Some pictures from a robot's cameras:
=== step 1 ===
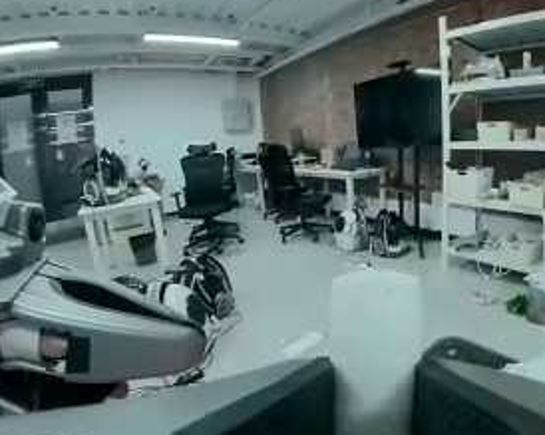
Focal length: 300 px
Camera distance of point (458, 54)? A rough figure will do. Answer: Its depth is about 2.0 m.
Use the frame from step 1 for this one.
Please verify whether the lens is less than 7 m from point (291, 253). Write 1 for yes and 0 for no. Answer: 1
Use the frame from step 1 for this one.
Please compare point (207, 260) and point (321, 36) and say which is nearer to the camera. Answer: Point (207, 260) is closest.
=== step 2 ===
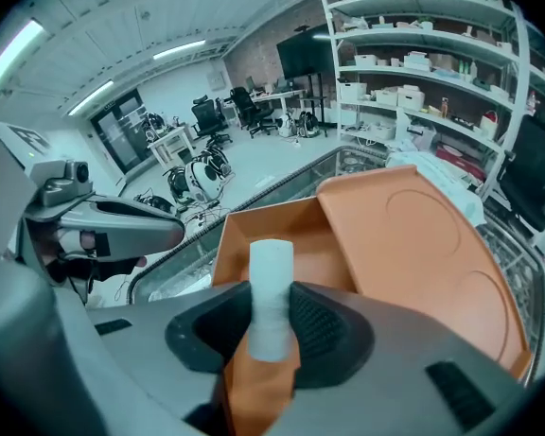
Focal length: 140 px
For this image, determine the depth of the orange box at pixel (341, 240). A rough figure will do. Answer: It's about 0.1 m away.
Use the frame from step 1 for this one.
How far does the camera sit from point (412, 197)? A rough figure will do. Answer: I'd say 2.9 m.
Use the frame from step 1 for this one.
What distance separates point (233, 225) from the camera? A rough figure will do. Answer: Depth: 4.2 m.
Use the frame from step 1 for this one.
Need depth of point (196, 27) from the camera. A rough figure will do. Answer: It's 3.7 m away.
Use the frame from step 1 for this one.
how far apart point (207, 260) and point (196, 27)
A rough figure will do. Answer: Looks like 3.3 m.
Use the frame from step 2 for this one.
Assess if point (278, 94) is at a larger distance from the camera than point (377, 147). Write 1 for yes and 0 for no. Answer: 1
